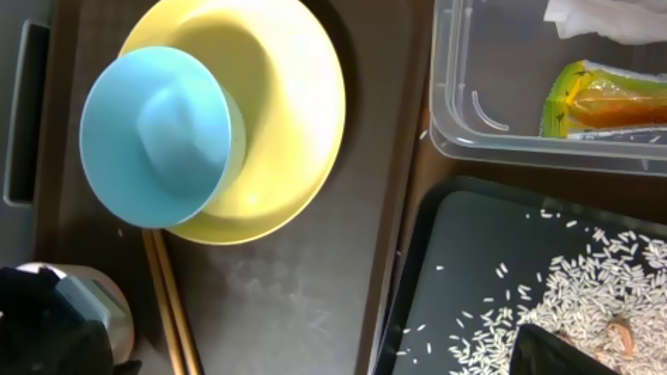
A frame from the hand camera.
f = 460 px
The estimated width of the light blue bowl near (159, 135) is 4.5 inches.
In the depth comparison of the white napkin near (662, 2) and the light blue bowl near (159, 135), the closer one is the white napkin.
Between the green-and-yellow wrapper near (648, 100) and the yellow plate near (280, 100), the more distant from the lens is the yellow plate.
